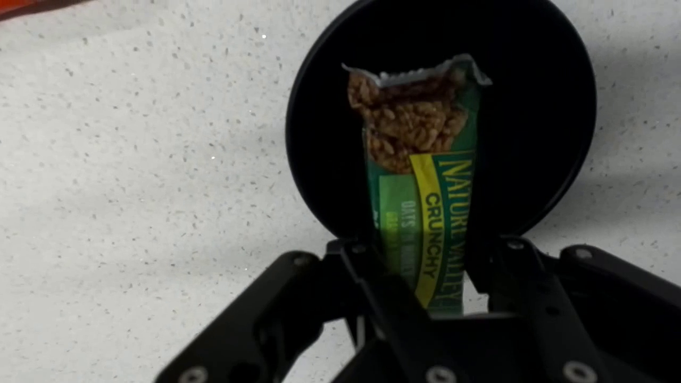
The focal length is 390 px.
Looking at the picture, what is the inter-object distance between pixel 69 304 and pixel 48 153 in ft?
0.388

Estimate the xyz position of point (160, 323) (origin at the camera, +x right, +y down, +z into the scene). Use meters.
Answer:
(-0.135, 0.101, 0.286)

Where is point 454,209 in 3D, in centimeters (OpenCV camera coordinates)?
(4.1, 0.8, 14.3)

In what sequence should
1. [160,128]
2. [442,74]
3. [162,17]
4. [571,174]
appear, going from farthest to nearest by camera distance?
[160,128], [162,17], [571,174], [442,74]

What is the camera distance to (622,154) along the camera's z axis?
0.723 ft

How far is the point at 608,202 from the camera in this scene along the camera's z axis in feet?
0.768

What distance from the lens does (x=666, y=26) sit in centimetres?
19.1

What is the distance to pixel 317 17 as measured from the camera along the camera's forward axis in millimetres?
192

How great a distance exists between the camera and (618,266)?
112mm

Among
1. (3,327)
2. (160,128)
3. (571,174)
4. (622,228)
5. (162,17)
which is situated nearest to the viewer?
(571,174)

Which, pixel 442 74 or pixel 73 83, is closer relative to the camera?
pixel 442 74

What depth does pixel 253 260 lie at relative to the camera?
26.0cm

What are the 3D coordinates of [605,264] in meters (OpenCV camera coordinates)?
(0.076, 0.022, 0.114)

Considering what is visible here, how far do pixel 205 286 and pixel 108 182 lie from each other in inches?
3.62

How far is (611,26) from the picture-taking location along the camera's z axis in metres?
0.192

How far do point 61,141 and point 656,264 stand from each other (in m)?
0.374

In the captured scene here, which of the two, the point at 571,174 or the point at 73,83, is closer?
the point at 571,174

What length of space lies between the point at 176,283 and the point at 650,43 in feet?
1.023

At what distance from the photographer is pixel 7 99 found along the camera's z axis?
21.2cm

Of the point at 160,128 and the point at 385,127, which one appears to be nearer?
the point at 385,127

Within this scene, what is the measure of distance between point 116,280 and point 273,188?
0.445ft

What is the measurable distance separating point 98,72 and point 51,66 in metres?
0.024

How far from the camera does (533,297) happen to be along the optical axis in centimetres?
9.3
